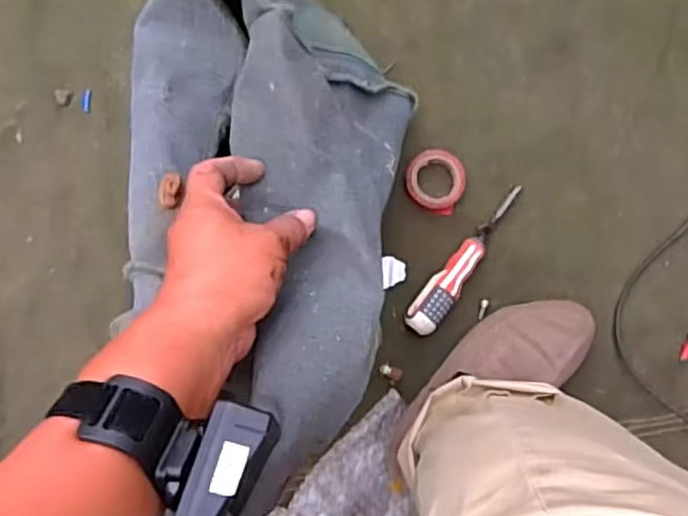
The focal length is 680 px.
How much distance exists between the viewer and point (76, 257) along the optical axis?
706mm

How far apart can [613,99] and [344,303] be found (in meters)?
0.476

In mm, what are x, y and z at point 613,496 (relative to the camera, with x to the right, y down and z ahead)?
(120, 106, 294)

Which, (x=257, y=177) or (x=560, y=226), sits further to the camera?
(x=560, y=226)

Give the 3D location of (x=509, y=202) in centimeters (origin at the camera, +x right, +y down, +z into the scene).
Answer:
(18.0, -6.0, 72.7)

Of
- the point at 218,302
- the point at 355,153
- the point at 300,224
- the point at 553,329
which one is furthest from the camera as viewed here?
the point at 553,329

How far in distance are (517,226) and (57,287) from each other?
0.480 metres

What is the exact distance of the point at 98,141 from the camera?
0.717 meters

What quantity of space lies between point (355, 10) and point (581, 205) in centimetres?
32.6

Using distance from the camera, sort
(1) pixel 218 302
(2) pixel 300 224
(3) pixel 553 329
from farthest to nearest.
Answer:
(3) pixel 553 329, (2) pixel 300 224, (1) pixel 218 302

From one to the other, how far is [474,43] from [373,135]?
0.638 feet

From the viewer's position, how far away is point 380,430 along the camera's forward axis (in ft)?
2.280

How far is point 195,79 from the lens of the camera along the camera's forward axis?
565 millimetres

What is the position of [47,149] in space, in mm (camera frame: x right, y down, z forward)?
(-302, -111, 713)

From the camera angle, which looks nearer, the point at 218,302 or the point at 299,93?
the point at 218,302

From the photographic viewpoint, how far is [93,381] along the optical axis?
339mm

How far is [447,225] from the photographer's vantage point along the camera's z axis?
0.729 meters

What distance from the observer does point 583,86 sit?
746 mm

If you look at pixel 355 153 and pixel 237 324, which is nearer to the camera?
pixel 237 324

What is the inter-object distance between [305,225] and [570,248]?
37.6 cm

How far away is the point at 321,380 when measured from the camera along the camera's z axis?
16.21 inches

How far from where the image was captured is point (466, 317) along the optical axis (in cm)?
70.2

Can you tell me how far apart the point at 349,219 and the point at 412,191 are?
26.2 centimetres
